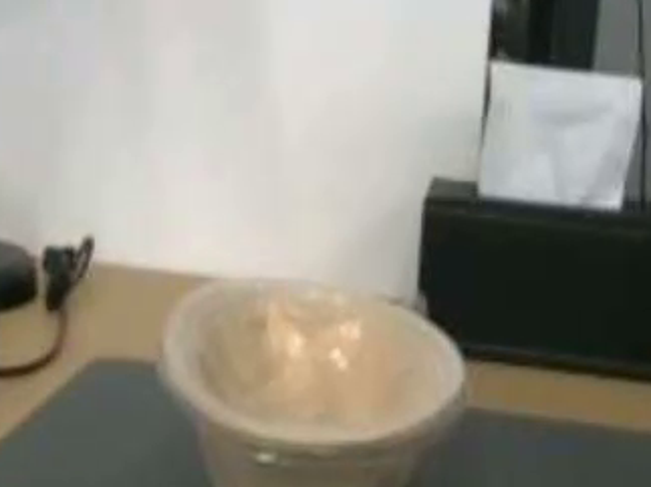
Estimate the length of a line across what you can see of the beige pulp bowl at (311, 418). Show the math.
Actual span ≈ 14.1 cm
Opposite edges: (169, 322), (406, 482)
Span in pixels = √((406 − 169)² + (482 − 322)²) = 286 px
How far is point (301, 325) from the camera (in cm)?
57.8
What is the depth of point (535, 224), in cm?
74.5
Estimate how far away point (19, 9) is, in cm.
97.1
